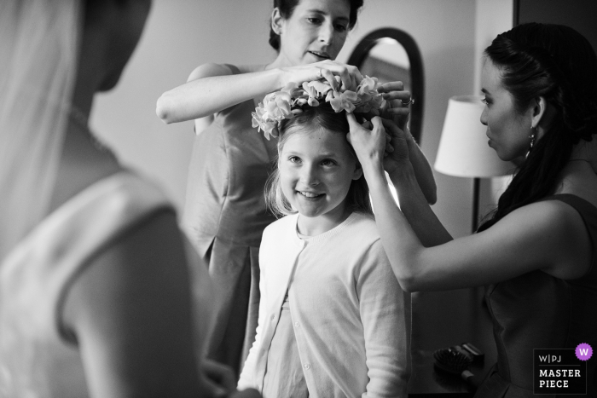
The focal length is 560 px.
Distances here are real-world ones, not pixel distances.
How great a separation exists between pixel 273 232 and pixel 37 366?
33.5 inches

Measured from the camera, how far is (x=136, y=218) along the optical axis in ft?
1.25

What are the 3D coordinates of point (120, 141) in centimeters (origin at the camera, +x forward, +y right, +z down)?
(141, -44, -14)

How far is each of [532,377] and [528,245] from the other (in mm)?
266

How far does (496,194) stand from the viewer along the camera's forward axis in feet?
6.69

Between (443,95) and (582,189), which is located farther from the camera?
(443,95)

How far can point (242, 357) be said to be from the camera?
1407 mm

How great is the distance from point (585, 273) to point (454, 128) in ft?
3.39

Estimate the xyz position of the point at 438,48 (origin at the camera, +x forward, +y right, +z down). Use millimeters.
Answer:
(2008, 499, -537)

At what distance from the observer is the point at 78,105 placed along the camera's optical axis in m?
0.44

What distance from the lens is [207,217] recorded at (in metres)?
1.37

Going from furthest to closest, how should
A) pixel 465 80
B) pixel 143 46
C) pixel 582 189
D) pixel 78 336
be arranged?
pixel 465 80 → pixel 143 46 → pixel 582 189 → pixel 78 336

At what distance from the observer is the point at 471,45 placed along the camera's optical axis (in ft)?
6.61

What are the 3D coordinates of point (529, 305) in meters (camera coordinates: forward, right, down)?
(1.03, 0.42, 0.19)

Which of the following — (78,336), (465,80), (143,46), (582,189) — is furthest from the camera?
(465,80)

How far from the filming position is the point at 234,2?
180cm

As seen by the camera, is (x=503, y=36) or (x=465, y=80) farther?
(x=465, y=80)

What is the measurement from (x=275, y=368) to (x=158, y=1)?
121 centimetres

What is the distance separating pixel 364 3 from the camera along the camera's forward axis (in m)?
1.93

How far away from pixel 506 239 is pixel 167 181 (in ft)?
3.21

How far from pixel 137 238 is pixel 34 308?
0.30 feet

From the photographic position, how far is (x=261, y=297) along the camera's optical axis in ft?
3.97

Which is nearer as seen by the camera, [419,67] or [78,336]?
[78,336]
